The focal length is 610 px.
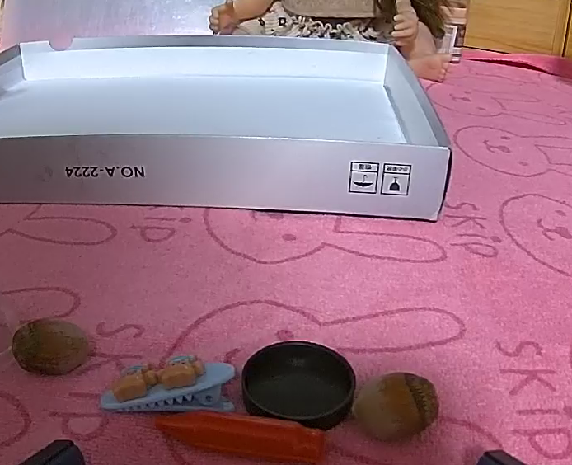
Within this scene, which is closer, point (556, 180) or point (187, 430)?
point (187, 430)

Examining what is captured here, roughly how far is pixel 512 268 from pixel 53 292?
0.599ft

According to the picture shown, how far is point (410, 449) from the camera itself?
0.161 meters

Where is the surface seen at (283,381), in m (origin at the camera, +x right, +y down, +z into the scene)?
(-0.001, 0.044, 0.178)

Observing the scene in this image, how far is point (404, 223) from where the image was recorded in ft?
0.892

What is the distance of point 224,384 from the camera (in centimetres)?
17.9

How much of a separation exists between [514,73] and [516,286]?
39.1cm

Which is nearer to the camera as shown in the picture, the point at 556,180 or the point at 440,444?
the point at 440,444

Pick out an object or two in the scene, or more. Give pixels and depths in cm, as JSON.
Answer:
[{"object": "black lid", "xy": [298, 395], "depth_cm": 17.3}, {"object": "walnut", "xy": [396, 407], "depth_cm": 15.6}, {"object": "orange crayon", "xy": [241, 439], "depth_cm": 15.4}, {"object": "grey shallow box", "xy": [161, 176], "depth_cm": 26.5}]

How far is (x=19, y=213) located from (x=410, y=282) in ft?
0.581

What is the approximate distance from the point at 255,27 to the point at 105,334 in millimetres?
403

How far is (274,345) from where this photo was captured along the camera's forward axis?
18.5 cm

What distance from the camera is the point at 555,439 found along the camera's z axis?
0.537 ft

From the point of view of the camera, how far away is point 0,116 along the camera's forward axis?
14.91 inches

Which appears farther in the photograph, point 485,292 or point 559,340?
point 485,292

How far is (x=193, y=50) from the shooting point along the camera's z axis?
0.454 m

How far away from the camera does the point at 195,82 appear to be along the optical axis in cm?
43.6

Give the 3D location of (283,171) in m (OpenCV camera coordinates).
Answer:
(-0.001, -0.026, 0.263)
